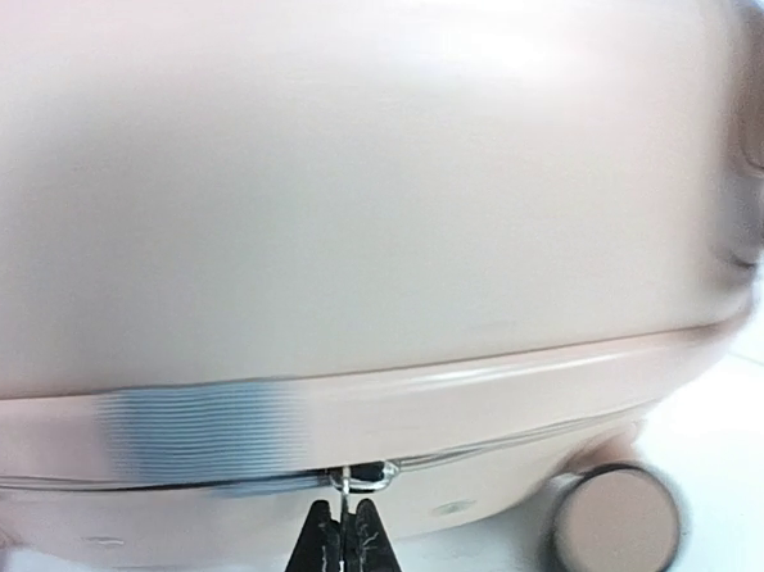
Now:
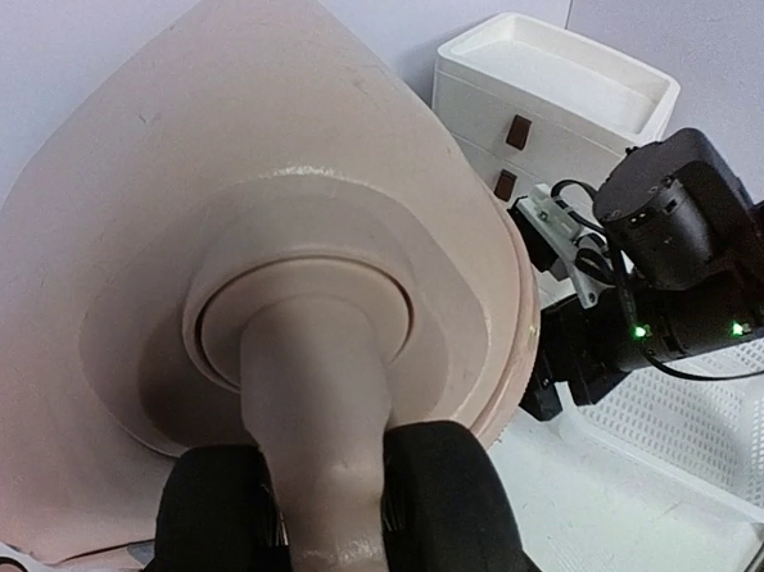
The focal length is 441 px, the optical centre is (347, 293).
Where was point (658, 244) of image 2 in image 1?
out of view
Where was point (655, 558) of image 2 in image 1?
out of view
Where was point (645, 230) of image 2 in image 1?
out of view
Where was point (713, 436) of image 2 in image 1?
out of view
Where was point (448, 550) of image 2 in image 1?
on the gripper
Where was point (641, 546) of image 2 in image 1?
out of view
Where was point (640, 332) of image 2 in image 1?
out of view
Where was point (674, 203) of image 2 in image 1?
out of view
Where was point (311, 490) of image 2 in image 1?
moved
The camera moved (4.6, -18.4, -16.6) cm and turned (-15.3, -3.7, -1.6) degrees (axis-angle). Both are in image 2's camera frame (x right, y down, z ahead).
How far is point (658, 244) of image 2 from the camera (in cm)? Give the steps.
Same point in image 1: out of view, so can't triangulate
Depth ≈ 16.5 cm
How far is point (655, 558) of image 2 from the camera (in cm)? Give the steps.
Same point in image 1: out of view, so can't triangulate
Depth ≈ 32.4 cm
